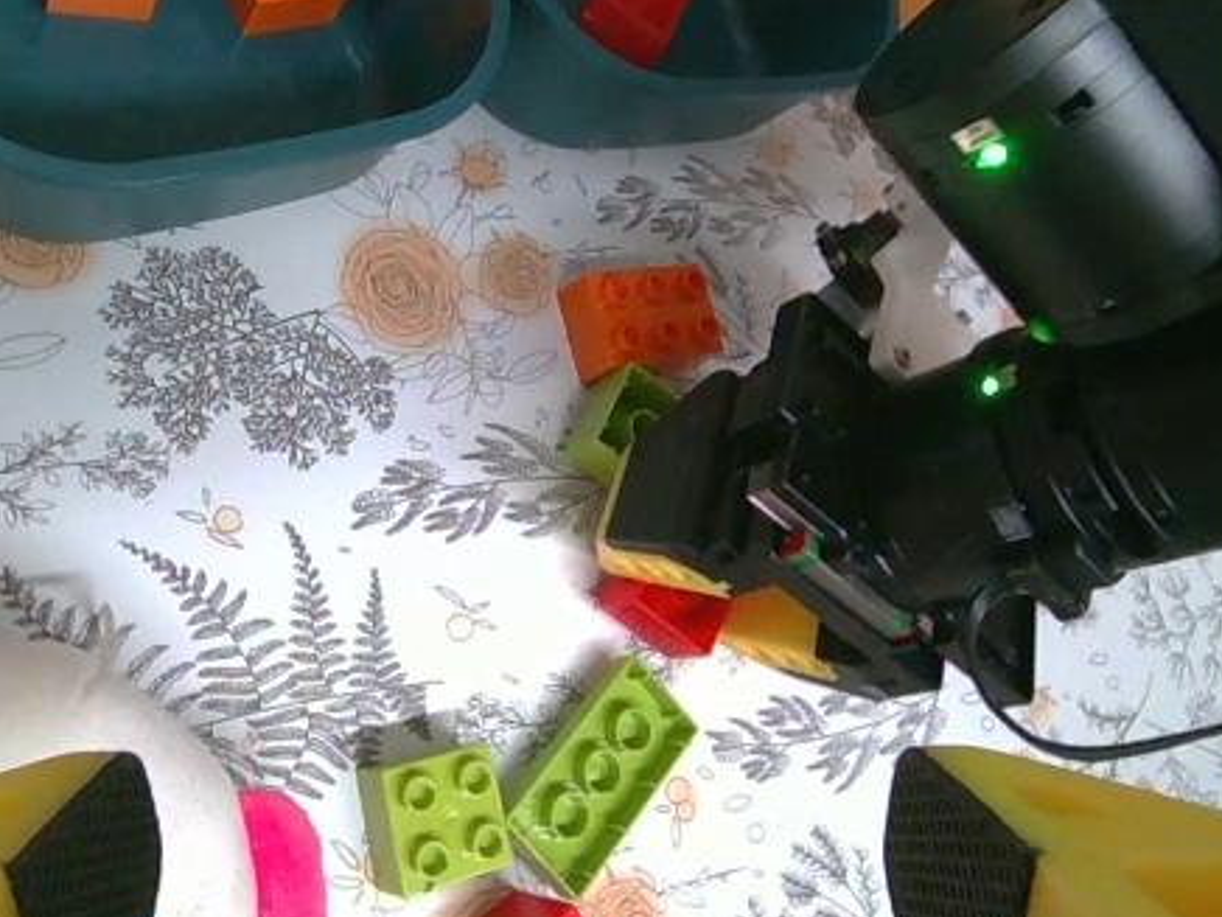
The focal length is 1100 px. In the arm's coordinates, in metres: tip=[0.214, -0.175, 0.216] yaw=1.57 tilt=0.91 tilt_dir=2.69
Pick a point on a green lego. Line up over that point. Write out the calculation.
Green lego: pixel (606, 764)
Spot straight below the gripper: (175, 795)
Gap right in the picture ~ 0.136 m
Gap up in the picture ~ 0.007 m
Picture right, in the arm's axes = (cos(yaw), sin(yaw)) = (cos(1.57), sin(1.57)) = (0.001, 1.000)
Picture up, in the arm's axes = (-sin(yaw), cos(yaw)) = (-1.000, 0.001)
Move = gap right * picture right + gap up * picture up = 0.136 * (0.001, 1.000) + 0.007 * (-1.000, 0.001) = (-0.007, 0.136) m
Goal = tip + move = (0.214, -0.175) + (-0.007, 0.136) = (0.207, -0.039) m
Distance to move = sqrt((-0.007)**2 + 0.136**2) = 0.136 m
Already lined up (within 0.02 m)? 0.136 >= 0.02, so no
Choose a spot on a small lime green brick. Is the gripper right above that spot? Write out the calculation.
Small lime green brick: pixel (632, 396)
Spot straight below the gripper: (175, 795)
Gap right in the picture ~ 0.146 m
Gap up in the picture ~ 0.119 m
Picture right, in the arm's axes = (cos(yaw), sin(yaw)) = (cos(1.57), sin(1.57)) = (0.001, 1.000)
Picture up, in the arm's axes = (-sin(yaw), cos(yaw)) = (-1.000, 0.001)
Move = gap right * picture right + gap up * picture up = 0.146 * (0.001, 1.000) + 0.119 * (-1.000, 0.001) = (-0.119, 0.146) m
Goal = tip + move = (0.214, -0.175) + (-0.119, 0.146) = (0.095, -0.029) m
Distance to move = sqrt((-0.119)**2 + 0.146**2) = 0.188 m
Lined up (within 0.02 m)? 0.188 >= 0.02, so no
